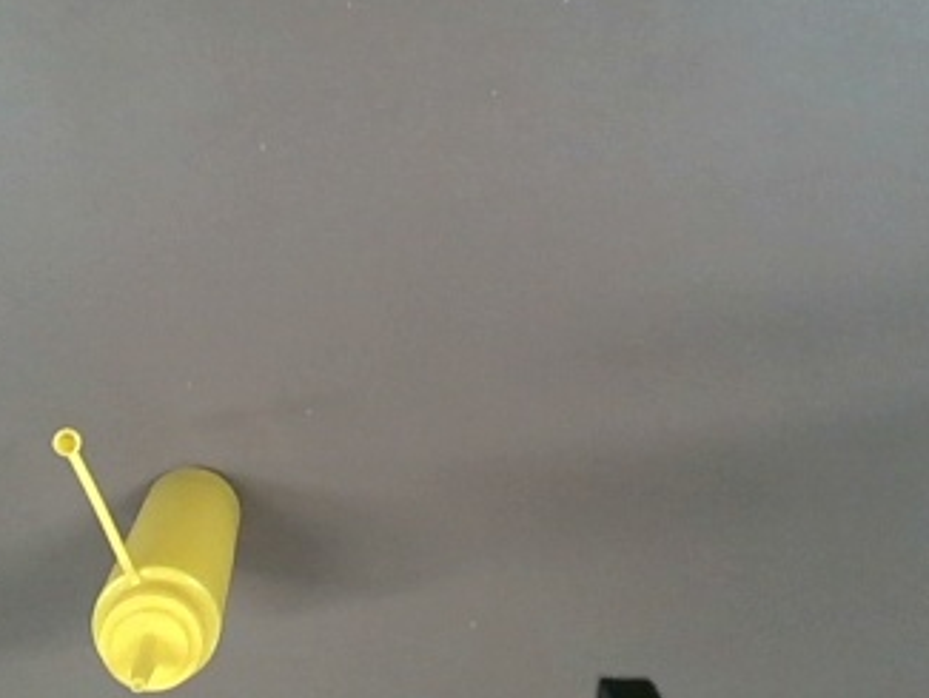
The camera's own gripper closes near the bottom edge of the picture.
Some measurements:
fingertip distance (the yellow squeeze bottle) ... 10 inches.
